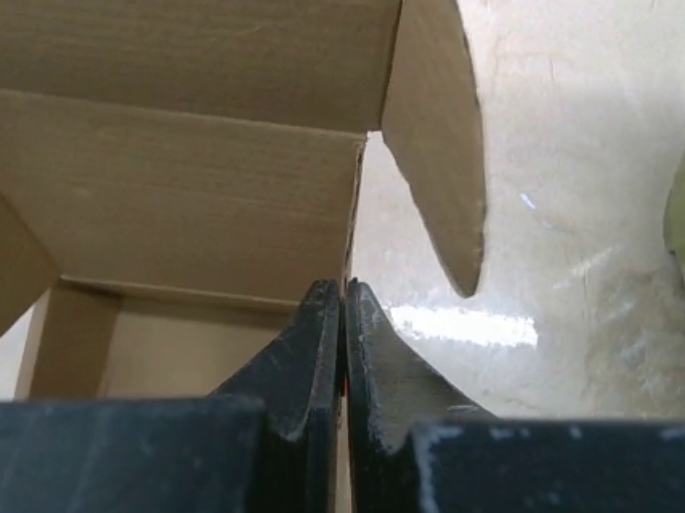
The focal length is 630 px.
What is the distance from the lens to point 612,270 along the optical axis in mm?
280

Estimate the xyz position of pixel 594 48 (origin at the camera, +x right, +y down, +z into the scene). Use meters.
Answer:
(0.123, -0.102, 0.302)

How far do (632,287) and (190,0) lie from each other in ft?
0.785

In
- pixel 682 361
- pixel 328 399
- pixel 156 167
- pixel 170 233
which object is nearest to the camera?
pixel 328 399

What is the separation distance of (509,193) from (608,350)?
81 mm

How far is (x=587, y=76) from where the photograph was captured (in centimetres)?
29.9

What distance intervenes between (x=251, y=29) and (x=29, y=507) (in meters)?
0.092

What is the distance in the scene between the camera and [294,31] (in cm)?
10.7

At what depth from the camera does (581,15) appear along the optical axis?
30.6 centimetres

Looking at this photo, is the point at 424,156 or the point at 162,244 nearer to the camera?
the point at 424,156

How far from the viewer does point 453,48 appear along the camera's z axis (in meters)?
0.098

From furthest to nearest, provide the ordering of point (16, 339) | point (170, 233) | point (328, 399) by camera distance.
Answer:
1. point (16, 339)
2. point (170, 233)
3. point (328, 399)

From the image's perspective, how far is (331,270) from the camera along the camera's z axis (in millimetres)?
191

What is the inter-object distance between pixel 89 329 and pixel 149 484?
0.252 m

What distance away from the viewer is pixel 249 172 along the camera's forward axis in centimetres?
15.0

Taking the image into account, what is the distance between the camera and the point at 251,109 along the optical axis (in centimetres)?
12.9

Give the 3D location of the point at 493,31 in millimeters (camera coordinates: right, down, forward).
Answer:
(75, -112, 307)

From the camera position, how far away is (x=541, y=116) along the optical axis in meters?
0.297

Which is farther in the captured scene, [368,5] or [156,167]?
[156,167]

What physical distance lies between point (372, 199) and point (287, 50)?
0.604ft

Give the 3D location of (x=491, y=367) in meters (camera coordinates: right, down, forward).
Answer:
(0.064, 0.048, 0.275)

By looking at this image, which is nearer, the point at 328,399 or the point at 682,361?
the point at 328,399

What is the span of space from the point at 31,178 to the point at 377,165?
0.168 metres
